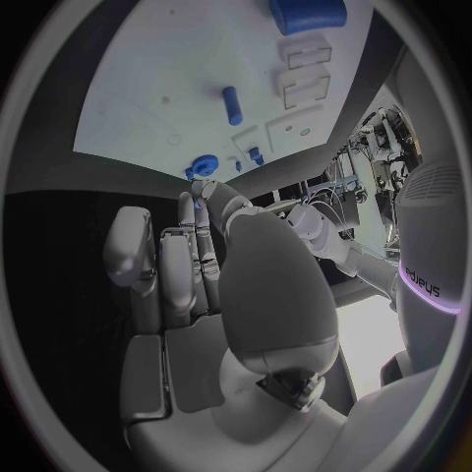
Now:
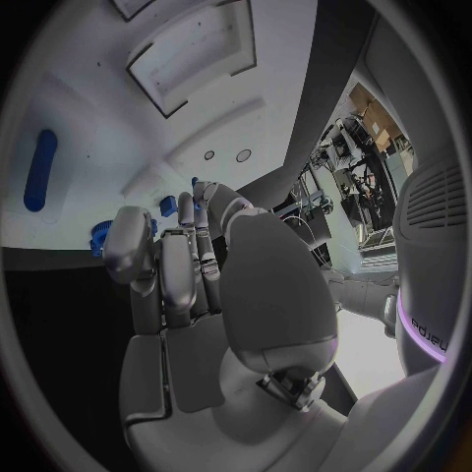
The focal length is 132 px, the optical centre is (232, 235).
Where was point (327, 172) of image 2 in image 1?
[366, 160]
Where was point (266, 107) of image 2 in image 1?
[323, 109]
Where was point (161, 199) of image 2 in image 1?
[251, 148]
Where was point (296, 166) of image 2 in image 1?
[335, 146]
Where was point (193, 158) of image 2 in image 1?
[280, 128]
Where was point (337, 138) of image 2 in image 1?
[379, 127]
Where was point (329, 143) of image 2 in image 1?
[370, 130]
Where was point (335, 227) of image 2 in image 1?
[366, 219]
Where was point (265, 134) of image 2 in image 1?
[319, 122]
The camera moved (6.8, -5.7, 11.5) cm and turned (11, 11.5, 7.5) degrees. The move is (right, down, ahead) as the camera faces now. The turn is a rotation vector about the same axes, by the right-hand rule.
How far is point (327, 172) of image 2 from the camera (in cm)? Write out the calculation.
In image 1: (366, 160)
Lens distortion: too large to triangulate
Depth by eye ~ 281.1 cm
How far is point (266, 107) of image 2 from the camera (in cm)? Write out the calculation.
In image 1: (323, 109)
Lens distortion: too large to triangulate
Depth by eye ~ 11.4 cm
